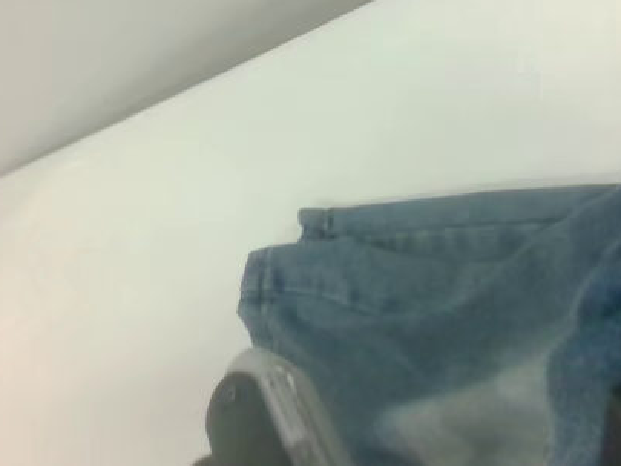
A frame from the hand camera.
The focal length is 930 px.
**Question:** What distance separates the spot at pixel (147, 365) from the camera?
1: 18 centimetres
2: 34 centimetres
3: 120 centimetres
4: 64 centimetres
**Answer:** 4: 64 centimetres

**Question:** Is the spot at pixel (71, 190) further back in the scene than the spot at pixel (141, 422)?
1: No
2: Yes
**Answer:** 2: Yes

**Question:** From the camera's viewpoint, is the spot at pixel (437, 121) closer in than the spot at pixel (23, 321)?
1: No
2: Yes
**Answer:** 2: Yes

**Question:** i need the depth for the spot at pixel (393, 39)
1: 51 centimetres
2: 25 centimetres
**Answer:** 1: 51 centimetres

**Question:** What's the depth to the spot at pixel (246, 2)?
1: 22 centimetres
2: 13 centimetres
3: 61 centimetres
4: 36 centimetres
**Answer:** 3: 61 centimetres

